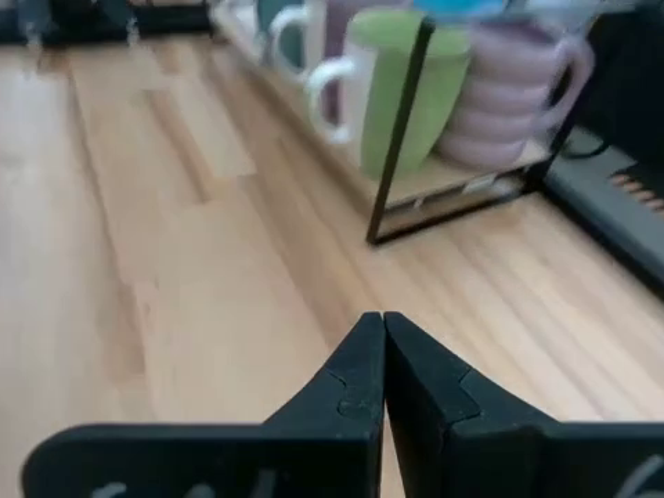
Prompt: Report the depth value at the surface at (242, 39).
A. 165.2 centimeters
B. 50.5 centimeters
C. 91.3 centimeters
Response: B

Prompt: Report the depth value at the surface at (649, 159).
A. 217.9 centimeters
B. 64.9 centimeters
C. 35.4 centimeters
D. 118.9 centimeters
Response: A

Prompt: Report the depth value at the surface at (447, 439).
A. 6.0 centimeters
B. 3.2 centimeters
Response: A

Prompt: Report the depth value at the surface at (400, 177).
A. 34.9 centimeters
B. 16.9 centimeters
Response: A

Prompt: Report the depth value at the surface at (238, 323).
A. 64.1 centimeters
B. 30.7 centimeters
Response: B

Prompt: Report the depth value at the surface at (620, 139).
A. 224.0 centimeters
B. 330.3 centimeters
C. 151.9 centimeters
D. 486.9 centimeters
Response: A

